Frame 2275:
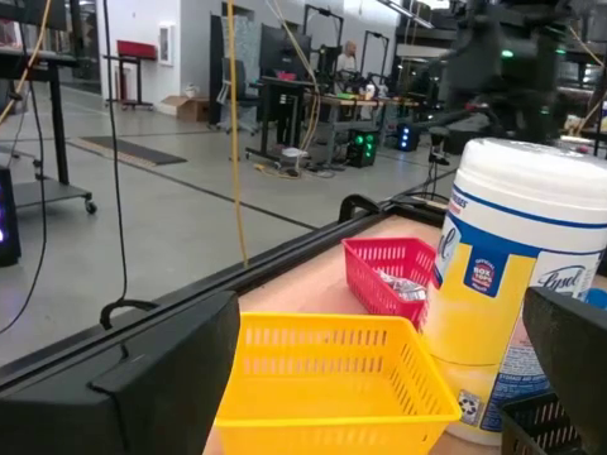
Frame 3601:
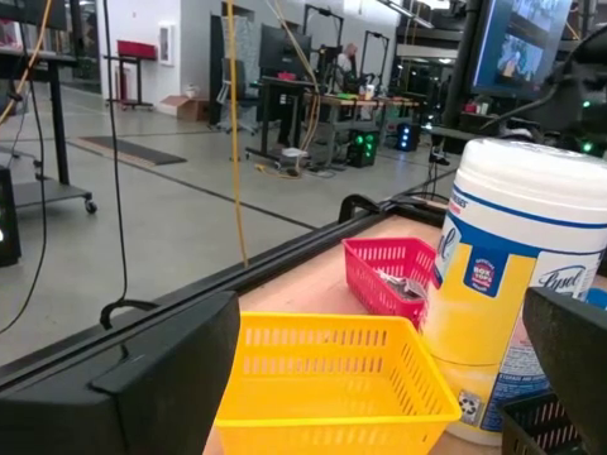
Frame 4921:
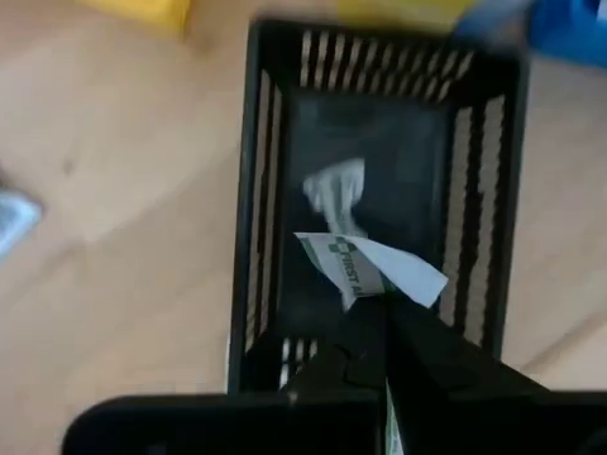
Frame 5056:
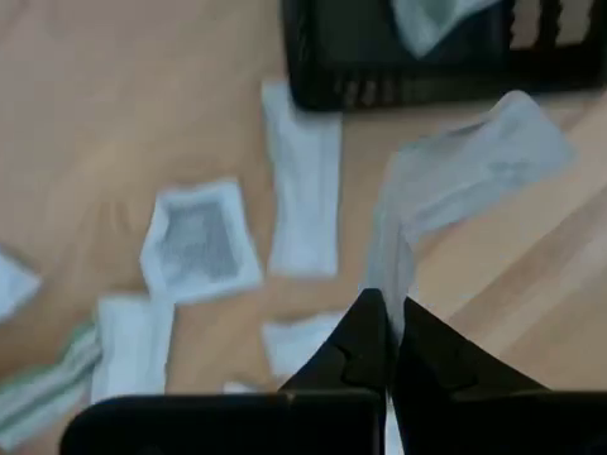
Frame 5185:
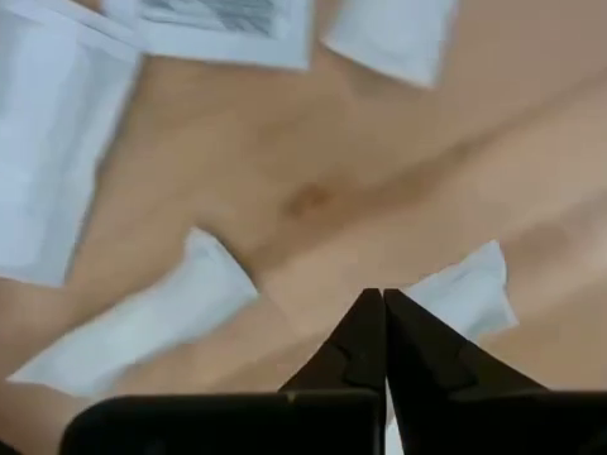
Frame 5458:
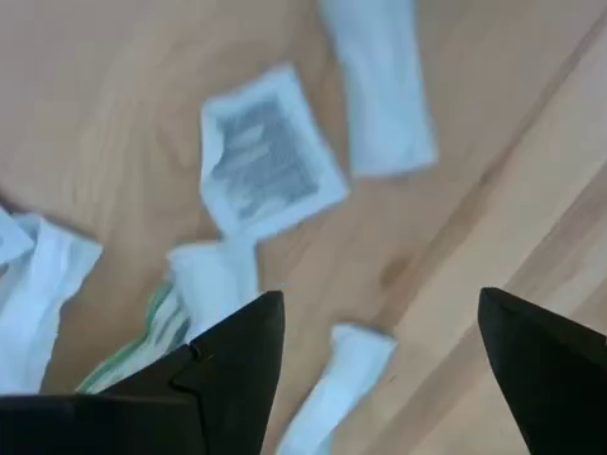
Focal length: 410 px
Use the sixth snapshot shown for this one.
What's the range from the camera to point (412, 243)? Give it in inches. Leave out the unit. 6.8
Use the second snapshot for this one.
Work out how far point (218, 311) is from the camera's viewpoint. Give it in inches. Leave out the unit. 3.8
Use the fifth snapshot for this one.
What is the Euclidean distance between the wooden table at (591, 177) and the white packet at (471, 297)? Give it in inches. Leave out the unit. 2.6
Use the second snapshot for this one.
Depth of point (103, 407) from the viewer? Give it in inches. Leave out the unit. 2.3
